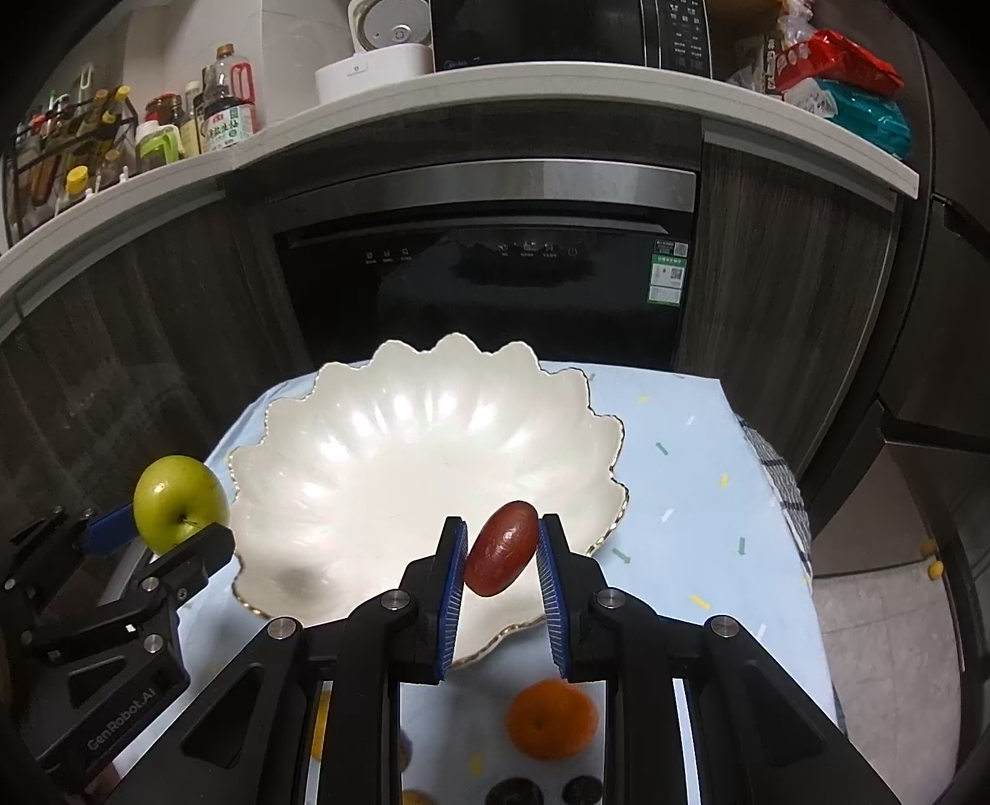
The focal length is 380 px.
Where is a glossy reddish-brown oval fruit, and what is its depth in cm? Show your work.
Pixel: (500, 548)
Opposite edges: (479, 533), (526, 565)
Span in the image = √((526 - 479)² + (565 - 533)²) = 57 px
Physical span ≈ 1.7 cm
Depth = focal length × physical span / span in the image = 380 × 1.7 / 57 = 11.3 cm
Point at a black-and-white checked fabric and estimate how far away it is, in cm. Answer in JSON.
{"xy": [780, 490], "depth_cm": 26.6}
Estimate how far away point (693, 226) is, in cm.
35.8
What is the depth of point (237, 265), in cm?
44.4
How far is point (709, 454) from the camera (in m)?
0.298
